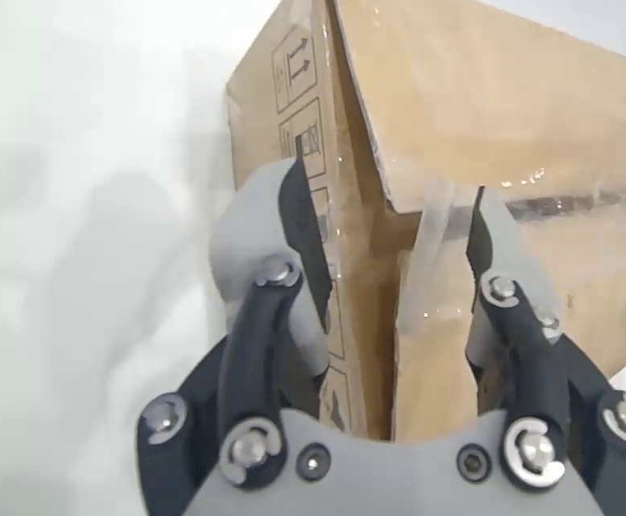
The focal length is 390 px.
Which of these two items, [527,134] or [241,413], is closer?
[241,413]

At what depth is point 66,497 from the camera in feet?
0.88

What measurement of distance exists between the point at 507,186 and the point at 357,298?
82 millimetres

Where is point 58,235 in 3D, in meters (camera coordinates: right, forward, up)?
(-0.152, 0.260, 0.015)

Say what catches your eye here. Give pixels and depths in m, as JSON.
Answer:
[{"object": "cardboard box", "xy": [498, 90], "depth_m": 0.166}]

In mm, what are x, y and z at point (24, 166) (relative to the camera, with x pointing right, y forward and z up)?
(-169, 248, 55)

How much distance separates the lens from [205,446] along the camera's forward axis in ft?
0.26

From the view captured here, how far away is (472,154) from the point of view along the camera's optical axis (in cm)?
14.9

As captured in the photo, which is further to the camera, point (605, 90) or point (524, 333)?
point (605, 90)

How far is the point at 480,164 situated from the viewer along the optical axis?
0.491ft

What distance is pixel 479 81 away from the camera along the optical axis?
0.529 feet

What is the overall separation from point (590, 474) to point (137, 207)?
275 mm

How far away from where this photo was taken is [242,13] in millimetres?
288

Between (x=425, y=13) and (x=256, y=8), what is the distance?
190 millimetres

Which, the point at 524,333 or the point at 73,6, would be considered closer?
the point at 524,333

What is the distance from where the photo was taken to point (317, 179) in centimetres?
16.3

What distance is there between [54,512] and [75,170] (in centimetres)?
20.2

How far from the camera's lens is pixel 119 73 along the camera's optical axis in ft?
0.86
